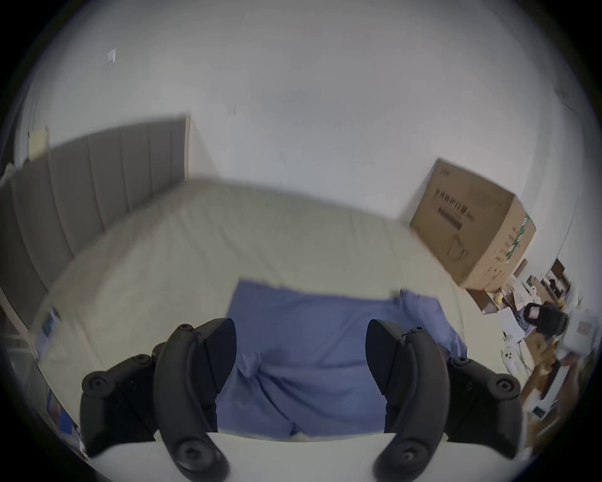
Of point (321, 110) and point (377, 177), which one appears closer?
point (321, 110)

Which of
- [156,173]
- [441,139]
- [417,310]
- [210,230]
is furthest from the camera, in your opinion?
[441,139]

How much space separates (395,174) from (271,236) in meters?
0.85

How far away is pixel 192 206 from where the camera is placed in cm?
64.3

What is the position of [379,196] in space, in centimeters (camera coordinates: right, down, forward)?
(48.5, -28.3, 102.0)

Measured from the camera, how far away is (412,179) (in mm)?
943

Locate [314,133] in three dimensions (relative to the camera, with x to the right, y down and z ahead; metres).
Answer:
(0.073, -0.573, 0.832)

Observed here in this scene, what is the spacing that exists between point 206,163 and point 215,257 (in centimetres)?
76.6

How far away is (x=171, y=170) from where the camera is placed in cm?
73.9

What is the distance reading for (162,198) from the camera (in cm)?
65.4

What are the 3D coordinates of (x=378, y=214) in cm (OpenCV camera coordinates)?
(49.7, -17.9, 107.5)

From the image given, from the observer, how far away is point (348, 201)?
3.432ft

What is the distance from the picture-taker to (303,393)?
0.23 meters

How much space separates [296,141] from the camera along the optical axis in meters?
0.86

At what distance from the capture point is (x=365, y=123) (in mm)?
782

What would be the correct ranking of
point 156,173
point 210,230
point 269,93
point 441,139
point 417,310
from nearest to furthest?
point 417,310, point 210,230, point 156,173, point 269,93, point 441,139

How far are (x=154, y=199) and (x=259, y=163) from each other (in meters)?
0.59

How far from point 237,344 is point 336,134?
985mm

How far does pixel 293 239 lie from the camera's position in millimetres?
603

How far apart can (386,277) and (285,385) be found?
455 millimetres

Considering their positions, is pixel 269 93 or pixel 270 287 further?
pixel 269 93

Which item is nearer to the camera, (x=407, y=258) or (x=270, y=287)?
(x=270, y=287)

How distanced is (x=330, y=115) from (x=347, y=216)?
0.55m
